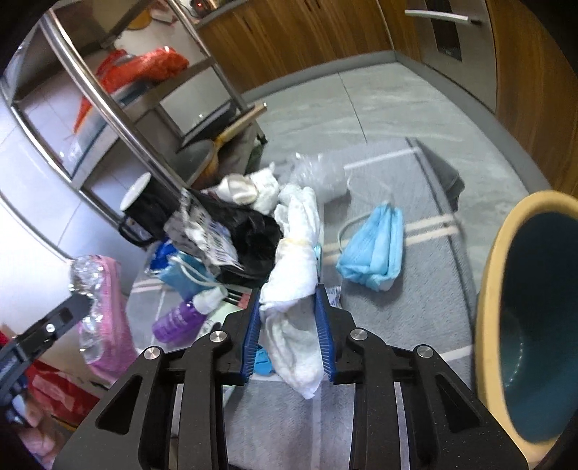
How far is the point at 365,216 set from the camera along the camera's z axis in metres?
0.23

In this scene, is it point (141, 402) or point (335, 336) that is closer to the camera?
point (141, 402)

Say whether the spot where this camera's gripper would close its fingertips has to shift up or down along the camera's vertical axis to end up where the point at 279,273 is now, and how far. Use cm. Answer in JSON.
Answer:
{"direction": "up", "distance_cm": 1.9}

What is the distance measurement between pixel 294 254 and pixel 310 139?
2.589ft

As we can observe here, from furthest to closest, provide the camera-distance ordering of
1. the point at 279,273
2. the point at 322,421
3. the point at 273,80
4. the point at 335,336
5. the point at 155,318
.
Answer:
the point at 273,80 → the point at 155,318 → the point at 322,421 → the point at 279,273 → the point at 335,336

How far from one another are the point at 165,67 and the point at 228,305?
21.62 inches

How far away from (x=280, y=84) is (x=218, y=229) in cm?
157.6

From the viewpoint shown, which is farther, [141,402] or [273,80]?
[273,80]

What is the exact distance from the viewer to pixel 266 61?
1.16 metres

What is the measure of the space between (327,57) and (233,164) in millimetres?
1141

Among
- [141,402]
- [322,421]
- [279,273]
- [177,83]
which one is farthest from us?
[177,83]

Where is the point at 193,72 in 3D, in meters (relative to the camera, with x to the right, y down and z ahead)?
(-0.289, -0.499, 0.480)

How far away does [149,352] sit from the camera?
0.06 m

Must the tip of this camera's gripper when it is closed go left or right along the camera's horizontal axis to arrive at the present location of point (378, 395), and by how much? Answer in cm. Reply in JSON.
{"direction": "right", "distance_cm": 2.4}

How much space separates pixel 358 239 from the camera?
0.19 metres

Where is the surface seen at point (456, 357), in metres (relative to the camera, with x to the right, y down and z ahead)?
(0.130, 0.093, 0.118)

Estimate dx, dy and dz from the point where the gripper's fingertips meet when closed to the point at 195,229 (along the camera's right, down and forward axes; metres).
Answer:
(-0.074, -0.044, 0.032)

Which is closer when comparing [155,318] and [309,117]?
[155,318]

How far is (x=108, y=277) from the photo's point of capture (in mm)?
109

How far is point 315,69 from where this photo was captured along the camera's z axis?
3.897 feet

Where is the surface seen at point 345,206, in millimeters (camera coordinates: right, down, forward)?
(65, -38, 251)

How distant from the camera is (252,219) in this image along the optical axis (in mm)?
181

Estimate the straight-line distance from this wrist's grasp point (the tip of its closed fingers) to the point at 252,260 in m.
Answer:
0.06

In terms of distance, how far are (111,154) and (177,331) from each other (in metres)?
0.74

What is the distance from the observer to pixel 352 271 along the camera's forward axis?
17.7cm

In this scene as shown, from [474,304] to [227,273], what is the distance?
231mm

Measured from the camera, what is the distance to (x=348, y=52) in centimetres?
104.6
